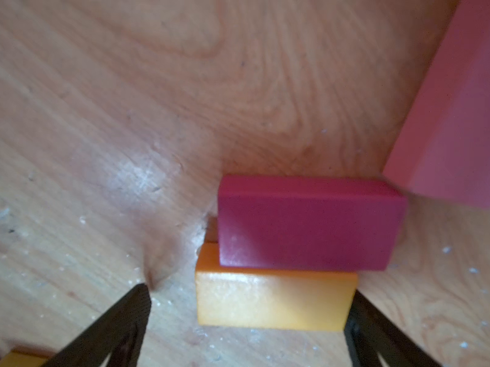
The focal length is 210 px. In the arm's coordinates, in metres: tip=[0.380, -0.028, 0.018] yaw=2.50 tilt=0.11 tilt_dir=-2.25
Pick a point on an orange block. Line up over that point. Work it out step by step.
Orange block: at (273, 302)
Going straight down, the gripper lands at: (241, 294)
Gap right in the image ≈ 0.012 m
Gap up in the image ≈ 0.010 m, ignoring height (the point only appears below the landing spot because of the viewpoint)
Image right, in the arm's axes = (cos(yaw), sin(yaw)) = (cos(2.50), sin(2.50)) = (-0.801, 0.598)
Image up, in the arm's axes = (-sin(yaw), cos(yaw)) = (-0.598, -0.801)
Move = gap right * image right + gap up * image up = 0.012 * (-0.801, 0.598) + 0.010 * (-0.598, -0.801) = (-0.016, -0.001) m
Target = tip + move = (0.380, -0.028) + (-0.016, -0.001) = (0.364, -0.029) m
Distance to move = sqrt((-0.016)^2 + (-0.001)^2) = 0.016 m
Lined up to begin with (within 0.02 m)? 0.016 < 0.02, so yes
